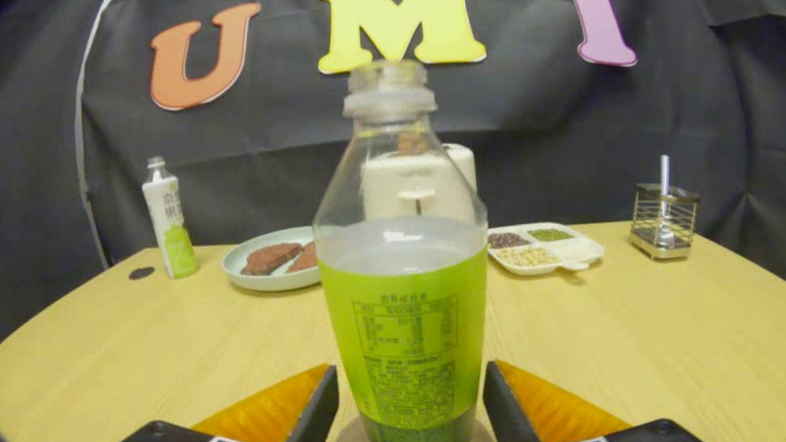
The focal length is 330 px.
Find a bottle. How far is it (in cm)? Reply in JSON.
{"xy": [399, 217], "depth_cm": 9.7}
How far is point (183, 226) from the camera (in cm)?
42.7
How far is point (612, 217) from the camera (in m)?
0.63
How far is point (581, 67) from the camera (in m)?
0.52
